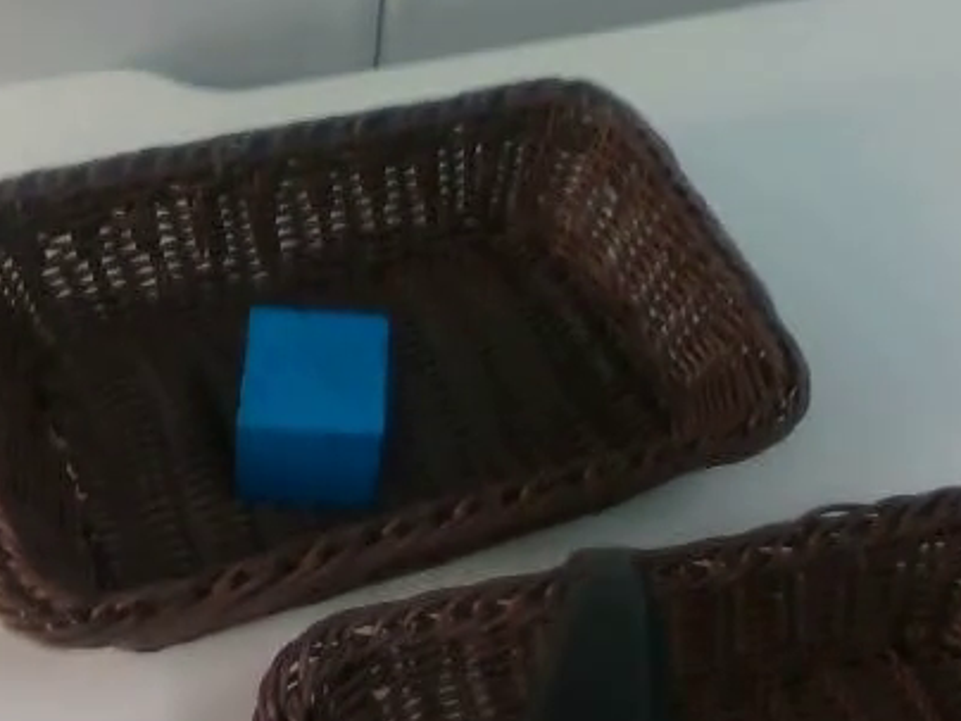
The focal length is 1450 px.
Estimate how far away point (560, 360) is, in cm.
58.8
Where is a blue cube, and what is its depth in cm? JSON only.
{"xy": [312, 424], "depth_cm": 48.7}
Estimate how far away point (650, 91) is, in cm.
73.3
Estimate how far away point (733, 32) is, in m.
0.776
